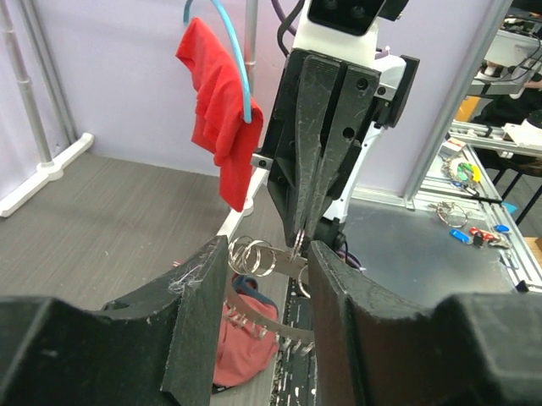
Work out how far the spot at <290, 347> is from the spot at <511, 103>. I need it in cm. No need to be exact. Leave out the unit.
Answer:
143
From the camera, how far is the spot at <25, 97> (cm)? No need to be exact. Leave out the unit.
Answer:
73
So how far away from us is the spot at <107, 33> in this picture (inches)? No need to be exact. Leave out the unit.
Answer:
31
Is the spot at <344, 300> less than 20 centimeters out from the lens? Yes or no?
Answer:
Yes
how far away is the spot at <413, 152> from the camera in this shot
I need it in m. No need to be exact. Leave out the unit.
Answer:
0.87
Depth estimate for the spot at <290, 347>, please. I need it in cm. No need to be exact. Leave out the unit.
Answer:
59
